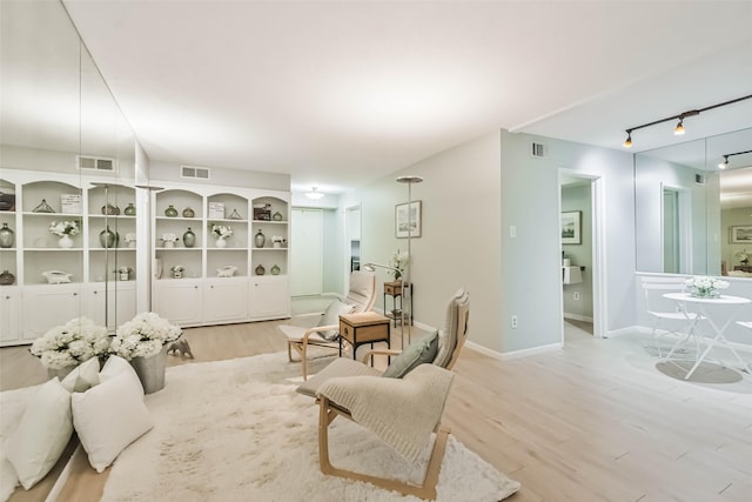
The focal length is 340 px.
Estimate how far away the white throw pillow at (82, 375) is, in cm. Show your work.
Opposite edges: (62, 385), (99, 363)
Actual size ≈ 26.4 cm
Apparent size = √((99 − 62)² + (385 − 363)²) = 43 px
Depth = focal length × actual size ÷ apparent size = 340 × 26.4 ÷ 43 = 208.7 cm
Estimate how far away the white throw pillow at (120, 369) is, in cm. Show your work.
Opposite edges: (98, 375), (143, 389)
Actual size ≈ 32.1 cm
Apparent size = √((143 − 98)² + (389 − 375)²) = 47 px
Depth = focal length × actual size ÷ apparent size = 340 × 32.1 ÷ 47 = 232.2 cm
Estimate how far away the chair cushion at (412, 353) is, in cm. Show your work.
Opposite edges: (382, 375), (438, 345)
Actual size ≈ 37.1 cm
Apparent size = √((438 − 382)² + (375 − 345)²) = 64 px
Depth = focal length × actual size ÷ apparent size = 340 × 37.1 ÷ 64 = 197.1 cm
